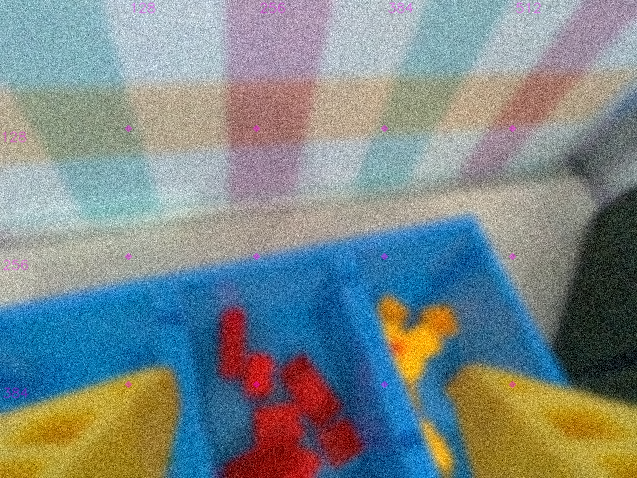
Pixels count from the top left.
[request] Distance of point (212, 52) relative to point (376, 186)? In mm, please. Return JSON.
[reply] {"estimate_mm": 307}
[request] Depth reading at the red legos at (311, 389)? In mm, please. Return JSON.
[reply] {"estimate_mm": 378}
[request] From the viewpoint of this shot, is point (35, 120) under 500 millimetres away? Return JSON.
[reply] {"estimate": true}
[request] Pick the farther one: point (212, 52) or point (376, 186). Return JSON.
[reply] {"estimate": "point (376, 186)"}
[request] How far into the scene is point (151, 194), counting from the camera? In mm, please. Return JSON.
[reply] {"estimate_mm": 467}
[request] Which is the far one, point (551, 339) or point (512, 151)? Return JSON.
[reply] {"estimate": "point (512, 151)"}
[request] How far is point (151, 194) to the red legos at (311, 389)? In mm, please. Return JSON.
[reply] {"estimate_mm": 290}
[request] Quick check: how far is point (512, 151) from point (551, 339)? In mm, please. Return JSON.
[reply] {"estimate_mm": 284}
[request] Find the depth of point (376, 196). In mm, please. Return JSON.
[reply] {"estimate_mm": 561}
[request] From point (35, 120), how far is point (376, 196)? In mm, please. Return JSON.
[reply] {"estimate_mm": 404}
